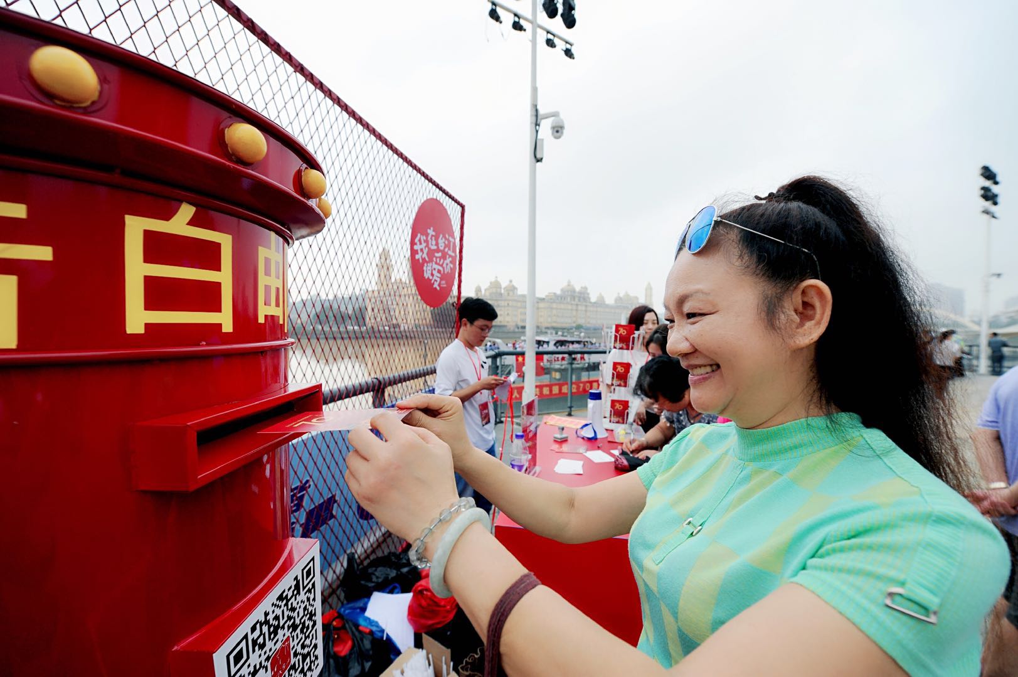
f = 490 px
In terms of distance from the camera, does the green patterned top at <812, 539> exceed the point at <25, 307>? Yes.
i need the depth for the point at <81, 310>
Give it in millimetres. About 433 mm.
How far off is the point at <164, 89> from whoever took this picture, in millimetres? About 454 mm.
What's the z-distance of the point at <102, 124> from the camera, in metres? About 0.408 m.
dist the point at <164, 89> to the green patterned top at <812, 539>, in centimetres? About 74.8 cm.
